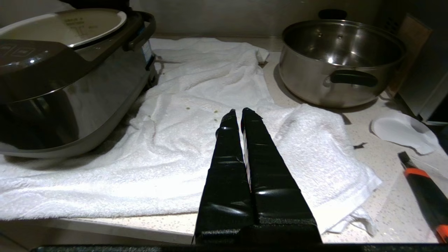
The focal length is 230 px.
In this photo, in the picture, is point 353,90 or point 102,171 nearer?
point 102,171

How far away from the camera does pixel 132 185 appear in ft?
1.163

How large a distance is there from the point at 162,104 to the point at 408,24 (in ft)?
1.841

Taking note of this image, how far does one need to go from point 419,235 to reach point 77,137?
505 millimetres

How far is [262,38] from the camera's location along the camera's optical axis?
708 mm

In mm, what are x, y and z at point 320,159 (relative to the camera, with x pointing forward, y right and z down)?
(321, 136, 46)

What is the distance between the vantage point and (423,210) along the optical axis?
325mm

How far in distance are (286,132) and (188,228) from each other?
20.1 centimetres

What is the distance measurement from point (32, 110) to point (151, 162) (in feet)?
0.574

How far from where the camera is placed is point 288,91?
1.762 feet

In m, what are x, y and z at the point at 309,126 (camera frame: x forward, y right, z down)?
(0.338, 0.127, -0.002)

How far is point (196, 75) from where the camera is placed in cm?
55.7

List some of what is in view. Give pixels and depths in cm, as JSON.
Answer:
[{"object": "white towel", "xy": [195, 139], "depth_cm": 41.7}]

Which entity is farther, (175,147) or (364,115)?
(364,115)

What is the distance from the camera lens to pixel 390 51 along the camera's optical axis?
1.622ft

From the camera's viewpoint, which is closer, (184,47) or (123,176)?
(123,176)

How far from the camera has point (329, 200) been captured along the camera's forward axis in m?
0.302

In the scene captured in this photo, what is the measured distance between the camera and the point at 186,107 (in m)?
0.483
